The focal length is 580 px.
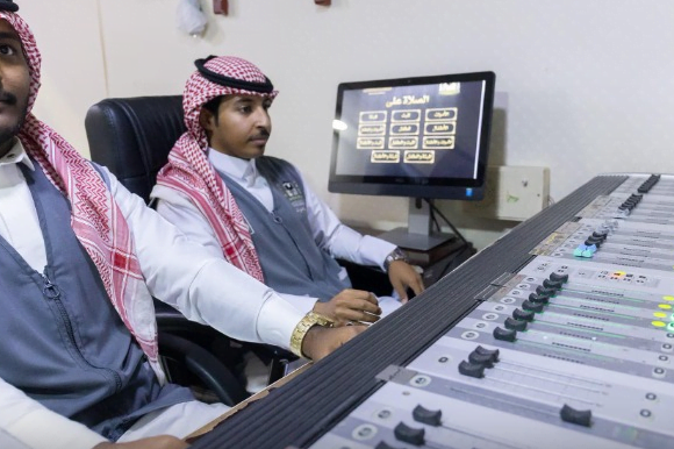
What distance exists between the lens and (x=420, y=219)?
2.04 m

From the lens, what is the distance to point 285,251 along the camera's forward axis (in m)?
1.80

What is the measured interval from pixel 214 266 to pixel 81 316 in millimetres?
267

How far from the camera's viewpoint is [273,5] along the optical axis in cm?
234

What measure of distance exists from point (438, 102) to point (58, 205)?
1.20 meters

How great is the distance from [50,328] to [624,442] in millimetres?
894

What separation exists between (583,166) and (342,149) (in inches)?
31.3

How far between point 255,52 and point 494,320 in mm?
1975

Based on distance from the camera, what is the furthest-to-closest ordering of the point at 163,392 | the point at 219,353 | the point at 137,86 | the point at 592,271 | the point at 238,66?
the point at 137,86 → the point at 238,66 → the point at 219,353 → the point at 163,392 → the point at 592,271

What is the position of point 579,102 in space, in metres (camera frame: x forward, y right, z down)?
(1.91, 0.77, -0.39)

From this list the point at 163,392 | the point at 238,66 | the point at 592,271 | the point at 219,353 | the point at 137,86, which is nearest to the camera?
the point at 592,271

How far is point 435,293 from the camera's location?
0.85 meters

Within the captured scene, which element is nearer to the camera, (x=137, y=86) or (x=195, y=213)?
(x=195, y=213)

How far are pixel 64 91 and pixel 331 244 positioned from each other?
188 centimetres

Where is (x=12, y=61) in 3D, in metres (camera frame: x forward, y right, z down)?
(1.05, -0.60, -0.30)

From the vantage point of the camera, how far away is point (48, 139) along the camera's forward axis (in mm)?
1173

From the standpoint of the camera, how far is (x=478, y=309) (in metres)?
0.76

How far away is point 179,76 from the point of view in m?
2.63

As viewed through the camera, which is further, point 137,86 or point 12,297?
point 137,86

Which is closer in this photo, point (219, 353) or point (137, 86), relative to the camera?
point (219, 353)

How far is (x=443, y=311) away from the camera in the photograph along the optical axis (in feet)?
2.51

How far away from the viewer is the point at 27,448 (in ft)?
2.10

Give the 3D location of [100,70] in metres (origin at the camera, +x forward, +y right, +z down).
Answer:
(2.85, -1.18, -0.77)
